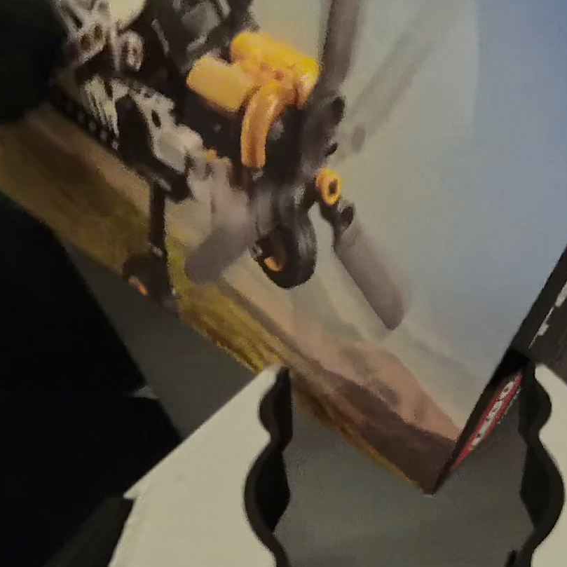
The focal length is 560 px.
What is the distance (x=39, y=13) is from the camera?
0.179 meters

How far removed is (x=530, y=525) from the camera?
0.208 metres

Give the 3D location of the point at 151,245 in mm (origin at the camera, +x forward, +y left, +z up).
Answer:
(181, 35, 8)

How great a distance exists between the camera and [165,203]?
17.3cm

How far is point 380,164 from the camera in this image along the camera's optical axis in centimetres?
12.8

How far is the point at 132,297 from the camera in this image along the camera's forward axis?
0.349 metres

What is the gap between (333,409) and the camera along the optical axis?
147mm

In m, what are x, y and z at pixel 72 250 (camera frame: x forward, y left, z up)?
(0.372, 0.115, 0.011)

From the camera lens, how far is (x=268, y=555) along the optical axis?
7.5 cm

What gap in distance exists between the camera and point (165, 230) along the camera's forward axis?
6.93 inches

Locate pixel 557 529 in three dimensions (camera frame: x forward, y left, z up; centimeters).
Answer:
(7.1, -4.0, -3.5)

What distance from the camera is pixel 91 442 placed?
30.9 centimetres
